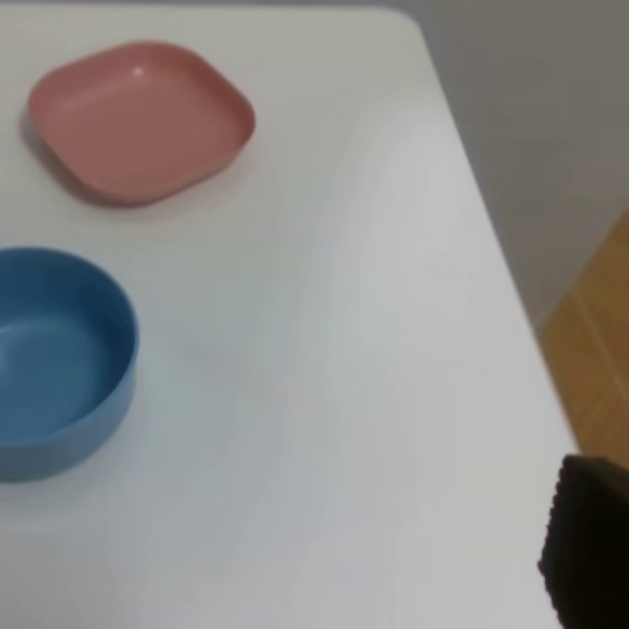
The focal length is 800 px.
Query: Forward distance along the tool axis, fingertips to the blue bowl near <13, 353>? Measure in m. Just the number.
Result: 0.282
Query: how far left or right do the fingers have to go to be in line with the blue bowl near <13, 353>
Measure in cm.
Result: left: 9.8
